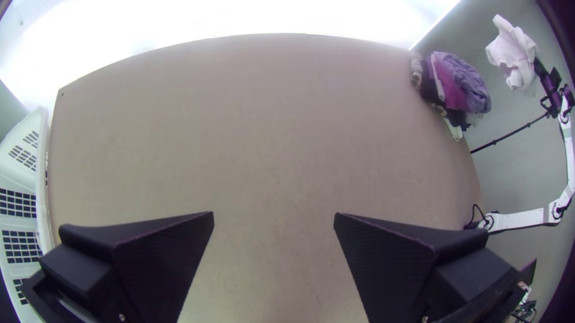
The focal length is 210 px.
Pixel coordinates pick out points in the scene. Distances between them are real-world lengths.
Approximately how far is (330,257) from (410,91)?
1.702ft

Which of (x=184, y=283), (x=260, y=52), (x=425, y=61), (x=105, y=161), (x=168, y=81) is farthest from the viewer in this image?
(x=425, y=61)

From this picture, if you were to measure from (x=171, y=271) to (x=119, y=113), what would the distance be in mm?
341

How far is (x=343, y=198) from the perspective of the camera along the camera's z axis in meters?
0.333

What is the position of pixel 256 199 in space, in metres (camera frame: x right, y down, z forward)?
(-0.025, 0.050, 0.299)

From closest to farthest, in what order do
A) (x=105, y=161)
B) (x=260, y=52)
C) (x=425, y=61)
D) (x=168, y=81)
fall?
(x=105, y=161)
(x=168, y=81)
(x=260, y=52)
(x=425, y=61)

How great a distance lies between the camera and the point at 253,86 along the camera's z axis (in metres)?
0.354

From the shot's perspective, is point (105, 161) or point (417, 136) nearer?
point (105, 161)

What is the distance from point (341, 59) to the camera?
0.440 m

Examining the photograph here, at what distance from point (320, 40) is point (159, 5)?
0.468 meters

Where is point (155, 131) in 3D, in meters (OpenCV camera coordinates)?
(-0.188, -0.055, 0.289)

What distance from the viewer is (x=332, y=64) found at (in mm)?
423

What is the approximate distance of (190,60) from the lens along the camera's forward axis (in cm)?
34.1

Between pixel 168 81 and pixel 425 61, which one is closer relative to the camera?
pixel 168 81

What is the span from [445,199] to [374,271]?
543 mm

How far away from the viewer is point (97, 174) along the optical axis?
9.65 inches

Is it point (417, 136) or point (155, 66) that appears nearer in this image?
point (155, 66)

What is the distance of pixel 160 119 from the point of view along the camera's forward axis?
0.296m

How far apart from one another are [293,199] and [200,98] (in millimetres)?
226

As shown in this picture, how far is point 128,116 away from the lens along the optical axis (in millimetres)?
283

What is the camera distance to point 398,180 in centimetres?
37.5

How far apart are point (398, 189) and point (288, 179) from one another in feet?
0.789

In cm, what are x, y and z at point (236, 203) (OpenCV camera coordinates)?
(-5.3, 5.4, 29.1)
